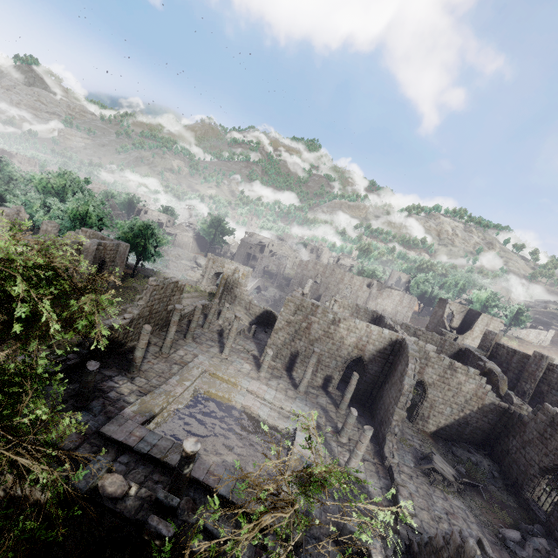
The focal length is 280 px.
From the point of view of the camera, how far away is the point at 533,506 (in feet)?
57.8

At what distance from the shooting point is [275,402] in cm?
1967

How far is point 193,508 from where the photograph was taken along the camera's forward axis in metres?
11.0

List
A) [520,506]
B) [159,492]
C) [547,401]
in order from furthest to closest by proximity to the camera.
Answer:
[547,401]
[520,506]
[159,492]

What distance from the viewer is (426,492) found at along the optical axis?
1680 cm

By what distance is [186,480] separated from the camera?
9164mm

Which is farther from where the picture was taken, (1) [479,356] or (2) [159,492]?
(1) [479,356]

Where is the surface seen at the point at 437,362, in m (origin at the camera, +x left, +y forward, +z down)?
(-13.10, 23.09, 6.89)

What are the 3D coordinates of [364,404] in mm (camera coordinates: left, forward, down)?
(-7484, 24312, 10979)

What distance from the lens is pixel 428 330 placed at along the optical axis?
43.4 m

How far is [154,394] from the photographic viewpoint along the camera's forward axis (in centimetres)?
1609

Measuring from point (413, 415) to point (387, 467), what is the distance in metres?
8.15

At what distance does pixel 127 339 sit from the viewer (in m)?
20.0

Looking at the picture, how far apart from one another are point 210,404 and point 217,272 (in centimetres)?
3111

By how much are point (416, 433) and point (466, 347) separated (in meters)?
13.6

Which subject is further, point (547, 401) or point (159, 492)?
point (547, 401)

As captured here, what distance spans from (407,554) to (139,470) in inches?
471

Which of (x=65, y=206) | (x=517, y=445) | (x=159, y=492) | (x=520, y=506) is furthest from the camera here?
(x=65, y=206)

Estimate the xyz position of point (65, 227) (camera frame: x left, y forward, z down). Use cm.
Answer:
(2789, 3650, -679)

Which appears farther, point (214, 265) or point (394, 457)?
point (214, 265)

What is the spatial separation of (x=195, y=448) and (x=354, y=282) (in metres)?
66.2

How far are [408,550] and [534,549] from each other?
8.78 metres

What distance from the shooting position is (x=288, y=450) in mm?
16359
